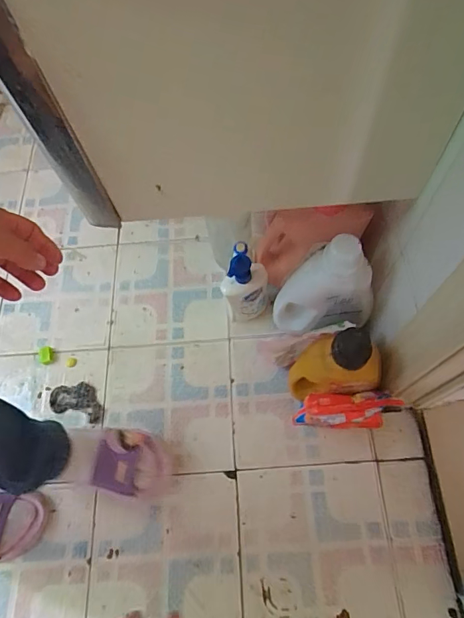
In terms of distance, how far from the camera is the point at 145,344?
0.864 metres

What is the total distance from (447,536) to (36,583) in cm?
66.6

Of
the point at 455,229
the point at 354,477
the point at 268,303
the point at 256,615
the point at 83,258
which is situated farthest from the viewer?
the point at 83,258

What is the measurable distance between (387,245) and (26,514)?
72.7 centimetres

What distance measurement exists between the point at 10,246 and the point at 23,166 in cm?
82.1

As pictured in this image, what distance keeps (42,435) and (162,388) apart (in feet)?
0.842

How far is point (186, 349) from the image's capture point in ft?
2.821

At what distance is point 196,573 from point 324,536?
216mm

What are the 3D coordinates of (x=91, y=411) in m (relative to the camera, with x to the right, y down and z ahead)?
(-0.262, 0.191, 0.820)

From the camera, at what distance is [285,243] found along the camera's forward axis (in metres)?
0.744

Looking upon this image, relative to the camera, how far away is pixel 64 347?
0.876m

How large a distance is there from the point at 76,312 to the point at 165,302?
18.8 cm

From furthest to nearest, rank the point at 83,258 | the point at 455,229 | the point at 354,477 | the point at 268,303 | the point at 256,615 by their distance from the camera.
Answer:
1. the point at 83,258
2. the point at 268,303
3. the point at 354,477
4. the point at 256,615
5. the point at 455,229

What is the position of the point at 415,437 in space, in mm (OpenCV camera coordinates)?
(323, 225, 755)

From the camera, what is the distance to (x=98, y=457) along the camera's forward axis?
0.704 m

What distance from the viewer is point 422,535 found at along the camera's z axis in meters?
0.704

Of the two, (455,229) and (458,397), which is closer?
(455,229)

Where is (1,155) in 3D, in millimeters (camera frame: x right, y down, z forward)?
(-587, -393, 1080)

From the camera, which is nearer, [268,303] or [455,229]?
[455,229]

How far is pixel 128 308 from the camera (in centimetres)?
88.8

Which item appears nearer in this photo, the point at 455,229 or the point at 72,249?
the point at 455,229

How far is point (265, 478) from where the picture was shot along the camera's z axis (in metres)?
0.761

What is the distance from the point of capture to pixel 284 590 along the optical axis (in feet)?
2.250
